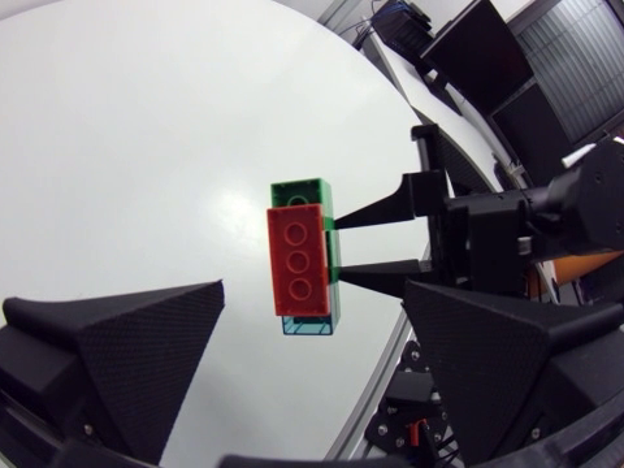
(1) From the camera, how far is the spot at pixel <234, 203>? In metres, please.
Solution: ~0.360 m
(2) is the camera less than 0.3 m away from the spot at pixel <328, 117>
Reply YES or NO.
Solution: NO
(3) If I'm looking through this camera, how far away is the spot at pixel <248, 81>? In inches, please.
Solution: ~18.6 in
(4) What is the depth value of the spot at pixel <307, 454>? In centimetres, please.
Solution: ~27.3 cm
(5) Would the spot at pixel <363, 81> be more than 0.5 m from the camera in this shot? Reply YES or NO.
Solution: YES
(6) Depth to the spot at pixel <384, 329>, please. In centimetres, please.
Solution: ~41.9 cm
